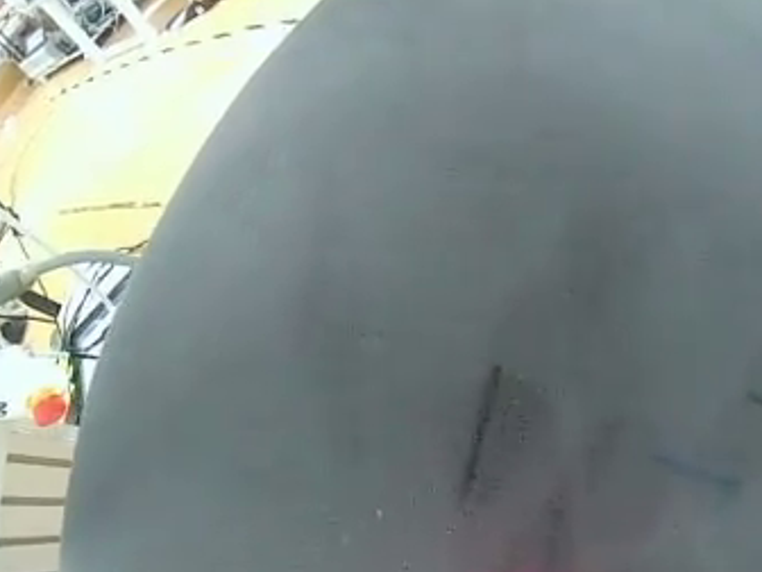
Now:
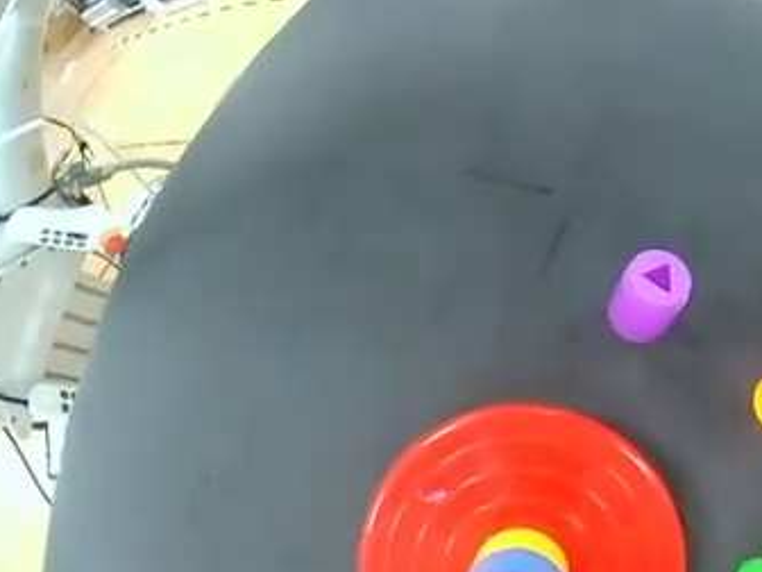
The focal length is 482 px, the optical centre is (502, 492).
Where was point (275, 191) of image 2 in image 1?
[348, 397]
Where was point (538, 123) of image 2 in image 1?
out of view
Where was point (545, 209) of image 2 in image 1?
out of view
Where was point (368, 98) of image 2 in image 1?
[510, 182]
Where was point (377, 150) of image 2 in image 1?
[575, 320]
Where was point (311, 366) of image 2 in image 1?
out of view
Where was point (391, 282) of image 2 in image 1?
out of view
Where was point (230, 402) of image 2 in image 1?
out of view
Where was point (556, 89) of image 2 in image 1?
out of view
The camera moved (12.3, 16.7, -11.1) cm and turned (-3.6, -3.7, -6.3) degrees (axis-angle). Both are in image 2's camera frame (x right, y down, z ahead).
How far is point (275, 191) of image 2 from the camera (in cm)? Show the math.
Same point in image 1: (348, 397)
Lens distortion: too large to triangulate
Depth ≈ 26.3 cm
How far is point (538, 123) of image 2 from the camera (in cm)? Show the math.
Same point in image 1: out of view, so can't triangulate
Depth ≈ 24.3 cm
